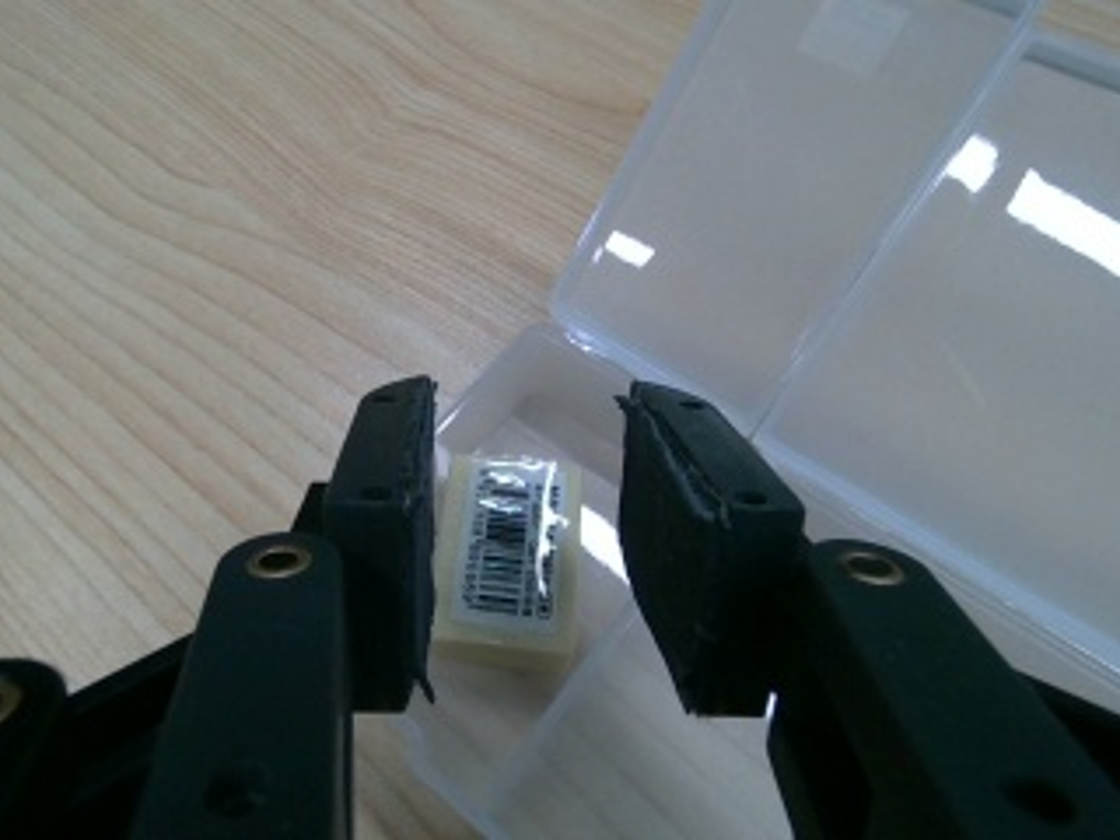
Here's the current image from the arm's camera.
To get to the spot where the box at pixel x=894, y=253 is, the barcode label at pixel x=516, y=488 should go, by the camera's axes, 58 mm right, 37 mm up and 10 mm back.
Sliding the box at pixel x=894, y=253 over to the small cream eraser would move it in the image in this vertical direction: down.
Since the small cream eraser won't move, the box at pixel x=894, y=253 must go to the left in the image to meet it.
